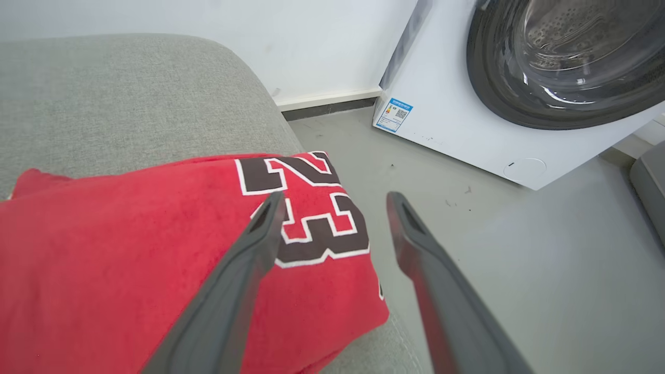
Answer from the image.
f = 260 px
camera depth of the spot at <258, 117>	258 millimeters
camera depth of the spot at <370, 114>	770 millimeters
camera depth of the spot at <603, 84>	498 millimeters
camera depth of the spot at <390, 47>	671 millimeters
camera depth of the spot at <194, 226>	127 millimeters
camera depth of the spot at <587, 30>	470 millimeters
